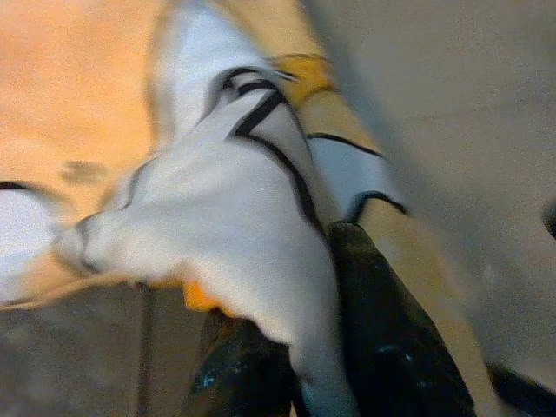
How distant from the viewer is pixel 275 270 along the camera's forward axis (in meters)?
0.06

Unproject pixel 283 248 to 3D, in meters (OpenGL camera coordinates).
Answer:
(0.000, -0.007, -0.063)

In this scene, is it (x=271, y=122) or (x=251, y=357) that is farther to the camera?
(x=271, y=122)

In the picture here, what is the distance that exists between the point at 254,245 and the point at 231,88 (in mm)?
70

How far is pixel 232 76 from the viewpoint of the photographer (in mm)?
119

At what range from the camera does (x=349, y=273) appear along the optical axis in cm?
6.8

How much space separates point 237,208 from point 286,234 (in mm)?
11

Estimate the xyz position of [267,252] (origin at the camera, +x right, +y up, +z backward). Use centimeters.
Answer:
(-0.3, -0.7, -6.2)

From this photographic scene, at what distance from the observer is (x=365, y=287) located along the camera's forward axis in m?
0.07

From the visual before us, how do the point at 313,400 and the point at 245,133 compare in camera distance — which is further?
the point at 245,133

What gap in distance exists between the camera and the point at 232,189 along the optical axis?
0.07 m

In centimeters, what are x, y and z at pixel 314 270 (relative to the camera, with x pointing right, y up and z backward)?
(0.6, -1.1, -6.4)

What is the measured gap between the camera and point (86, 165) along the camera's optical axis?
15.7cm

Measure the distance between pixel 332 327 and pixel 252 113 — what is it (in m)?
0.06

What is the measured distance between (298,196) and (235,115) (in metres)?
0.03

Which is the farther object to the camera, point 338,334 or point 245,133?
point 245,133

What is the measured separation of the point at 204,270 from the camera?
2.42 inches

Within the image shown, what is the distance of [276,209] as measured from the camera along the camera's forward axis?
68 millimetres

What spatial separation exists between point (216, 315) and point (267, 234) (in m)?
0.02

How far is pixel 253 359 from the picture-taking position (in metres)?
0.06
